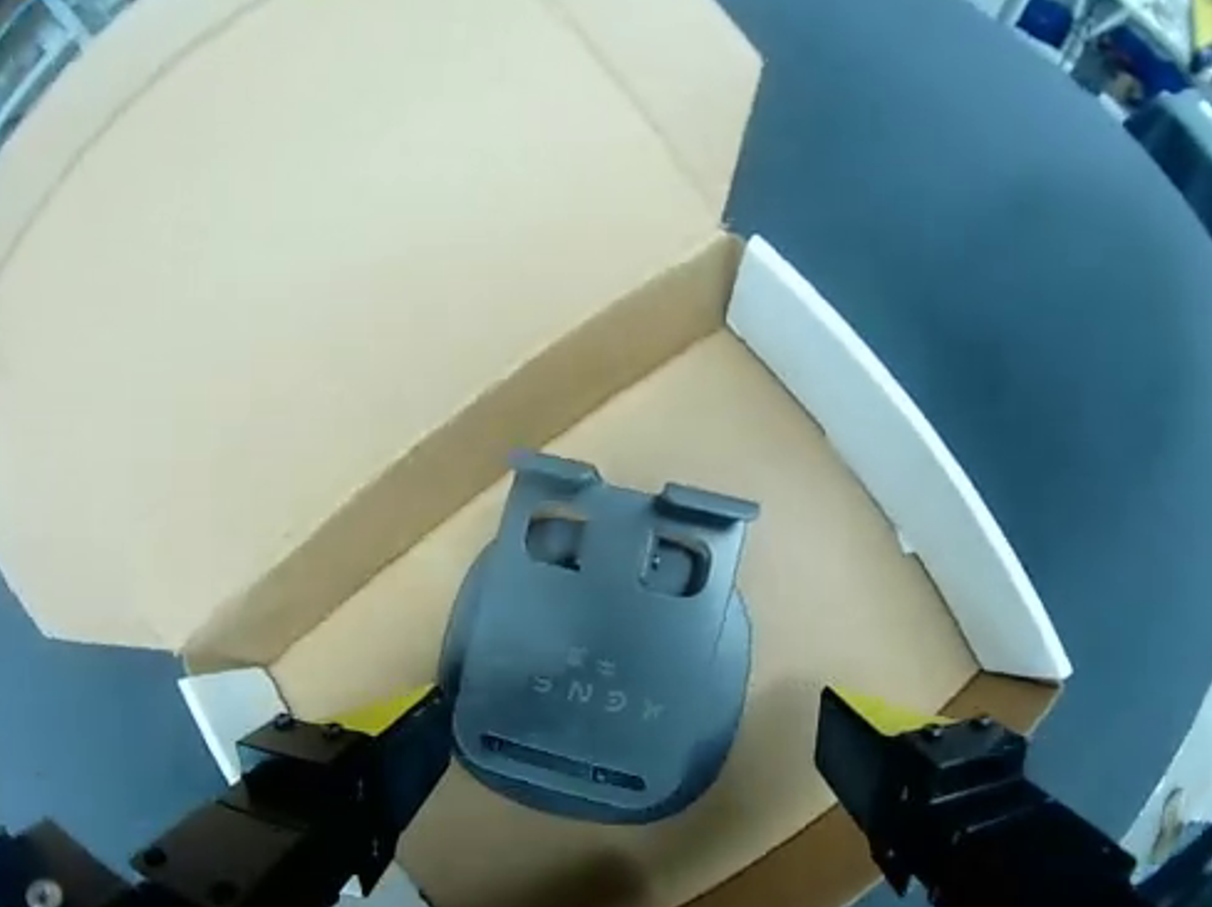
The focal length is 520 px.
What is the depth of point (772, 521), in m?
0.147
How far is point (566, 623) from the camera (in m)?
0.129
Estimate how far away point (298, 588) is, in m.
0.121
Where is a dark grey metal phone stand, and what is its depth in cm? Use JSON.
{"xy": [593, 670], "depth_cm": 12.6}
